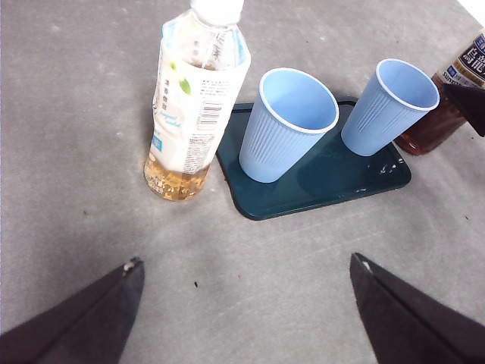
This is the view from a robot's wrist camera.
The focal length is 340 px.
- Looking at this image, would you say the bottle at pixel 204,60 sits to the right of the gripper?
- No.
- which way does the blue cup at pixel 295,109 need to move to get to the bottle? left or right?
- Left.
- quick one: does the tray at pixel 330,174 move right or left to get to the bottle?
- Left.
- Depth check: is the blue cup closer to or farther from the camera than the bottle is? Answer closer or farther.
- Farther.
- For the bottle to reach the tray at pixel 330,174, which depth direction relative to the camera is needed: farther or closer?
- Farther.
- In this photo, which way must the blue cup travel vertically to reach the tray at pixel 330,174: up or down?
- Down.
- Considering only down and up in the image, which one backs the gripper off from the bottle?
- Down.
